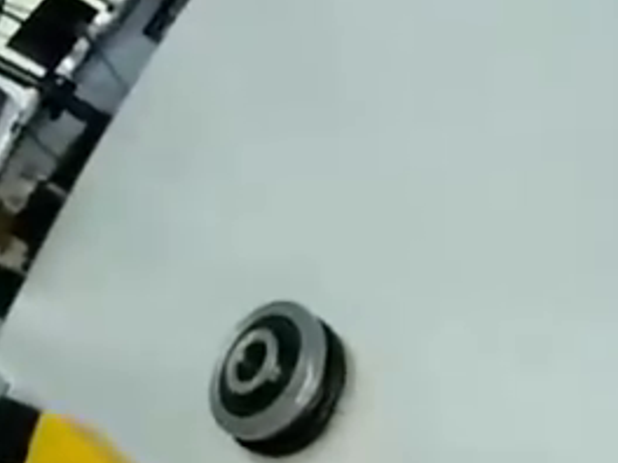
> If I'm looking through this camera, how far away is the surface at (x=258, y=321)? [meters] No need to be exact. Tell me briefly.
The z-distance from the camera to the surface at (x=258, y=321) is 0.15 meters.
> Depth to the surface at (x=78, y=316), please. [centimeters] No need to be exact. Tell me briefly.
Measured from the camera, the surface at (x=78, y=316) is 32 centimeters away.
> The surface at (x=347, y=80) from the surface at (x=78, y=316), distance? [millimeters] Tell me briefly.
The surface at (x=347, y=80) and the surface at (x=78, y=316) are 240 millimeters apart.
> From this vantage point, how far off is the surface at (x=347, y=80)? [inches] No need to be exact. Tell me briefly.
The surface at (x=347, y=80) sits 9 inches from the camera.
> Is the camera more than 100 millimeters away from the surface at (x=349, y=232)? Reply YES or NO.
YES
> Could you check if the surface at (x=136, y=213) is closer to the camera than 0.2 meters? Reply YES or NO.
NO
